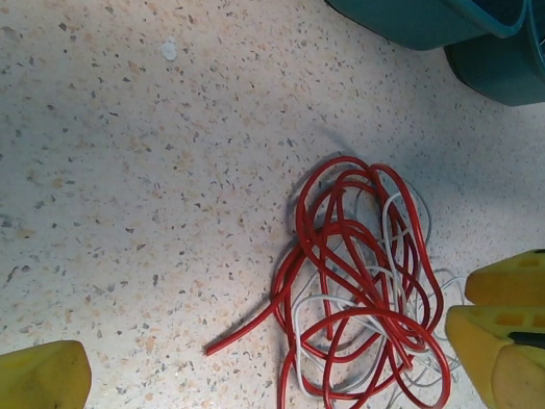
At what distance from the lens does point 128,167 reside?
0.513ft

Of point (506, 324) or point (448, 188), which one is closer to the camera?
point (506, 324)

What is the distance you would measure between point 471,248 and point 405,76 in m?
0.154

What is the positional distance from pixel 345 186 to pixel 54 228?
5.80 inches

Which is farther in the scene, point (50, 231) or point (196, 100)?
point (196, 100)

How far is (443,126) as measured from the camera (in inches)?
12.47

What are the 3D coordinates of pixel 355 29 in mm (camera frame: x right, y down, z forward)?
(52, -109, 253)

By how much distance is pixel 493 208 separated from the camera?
367 millimetres

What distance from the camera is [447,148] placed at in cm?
31.8

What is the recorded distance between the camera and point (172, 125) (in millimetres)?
169

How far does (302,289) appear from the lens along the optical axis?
20.2 centimetres

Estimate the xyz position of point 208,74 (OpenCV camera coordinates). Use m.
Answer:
(-0.028, -0.058, 0.182)

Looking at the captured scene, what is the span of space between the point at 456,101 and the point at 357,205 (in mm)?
164

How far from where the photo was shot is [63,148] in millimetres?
142

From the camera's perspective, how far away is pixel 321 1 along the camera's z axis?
0.234m

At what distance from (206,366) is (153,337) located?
1.12 inches

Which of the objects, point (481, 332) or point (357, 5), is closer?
point (481, 332)
